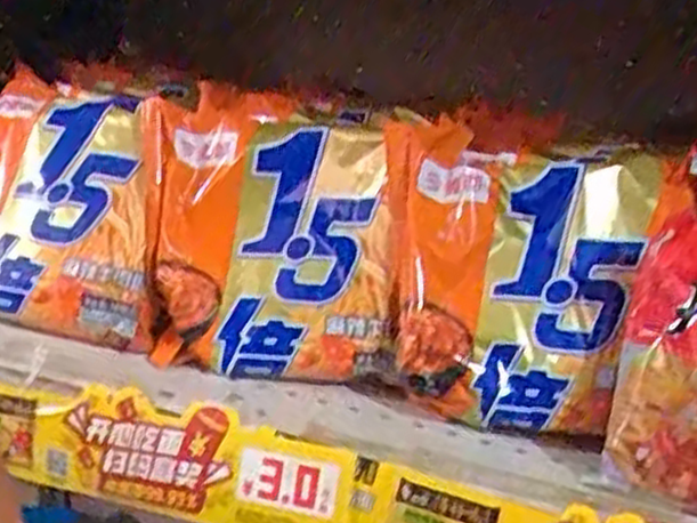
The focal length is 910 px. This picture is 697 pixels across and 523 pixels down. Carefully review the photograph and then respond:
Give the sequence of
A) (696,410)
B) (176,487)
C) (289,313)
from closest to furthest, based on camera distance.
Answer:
(696,410), (176,487), (289,313)

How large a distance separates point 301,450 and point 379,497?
1.72 inches

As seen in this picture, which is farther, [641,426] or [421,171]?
[421,171]

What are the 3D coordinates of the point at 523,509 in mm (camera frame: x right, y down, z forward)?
(78, 111, 407)

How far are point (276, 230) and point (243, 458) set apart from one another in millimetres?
139

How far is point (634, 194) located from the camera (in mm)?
490

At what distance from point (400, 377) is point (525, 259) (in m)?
0.091

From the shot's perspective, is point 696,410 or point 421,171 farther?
point 421,171

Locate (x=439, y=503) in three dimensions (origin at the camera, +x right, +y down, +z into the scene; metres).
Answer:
(0.042, 0.111, 0.417)

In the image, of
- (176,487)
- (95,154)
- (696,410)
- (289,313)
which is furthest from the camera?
(95,154)

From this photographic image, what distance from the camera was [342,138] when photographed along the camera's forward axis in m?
0.525

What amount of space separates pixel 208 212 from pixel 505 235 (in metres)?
0.166

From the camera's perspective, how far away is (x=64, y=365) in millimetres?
496

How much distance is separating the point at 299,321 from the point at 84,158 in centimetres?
17.6

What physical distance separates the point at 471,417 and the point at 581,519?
3.51 inches

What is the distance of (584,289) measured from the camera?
476 mm

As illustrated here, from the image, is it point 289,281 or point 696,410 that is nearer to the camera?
point 696,410

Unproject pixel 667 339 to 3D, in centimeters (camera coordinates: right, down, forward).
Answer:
(14.7, 3.6, 42.0)

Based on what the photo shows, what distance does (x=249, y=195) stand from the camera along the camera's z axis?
1.702ft

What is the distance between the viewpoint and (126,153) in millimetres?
546

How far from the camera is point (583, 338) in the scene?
46.0 cm

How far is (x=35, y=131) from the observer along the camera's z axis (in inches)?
22.40

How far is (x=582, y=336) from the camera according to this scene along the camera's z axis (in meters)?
0.460
